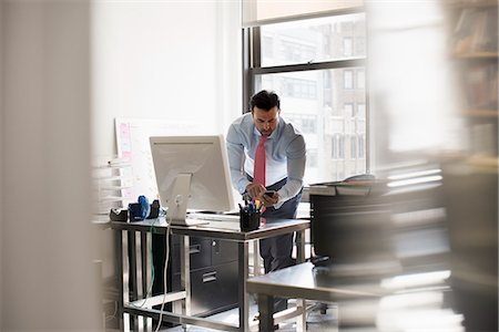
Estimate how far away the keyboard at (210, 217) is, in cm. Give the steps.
Edges: (187, 215), (239, 218)
Real size ≈ 26.5 cm
Apparent size = √((239 − 187)² + (218 − 215)²) = 52 px
Focal length ≈ 620 px
Distance from the camera = focal length × real size / apparent size = 620 × 26.5 / 52 = 316.0 cm
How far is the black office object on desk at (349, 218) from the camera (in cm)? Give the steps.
Edges: (356, 175), (356, 262)
Real size ≈ 22.5 cm
Apparent size = 262 − 175 = 87 px
Distance from the camera = focal length × real size / apparent size = 620 × 22.5 / 87 = 160.3 cm
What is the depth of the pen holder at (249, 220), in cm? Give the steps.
Edges: (245, 210), (245, 232)
Real size ≈ 9.5 cm
Apparent size = 232 − 210 = 22 px
Distance from the camera = focal length × real size / apparent size = 620 × 9.5 / 22 = 267.7 cm
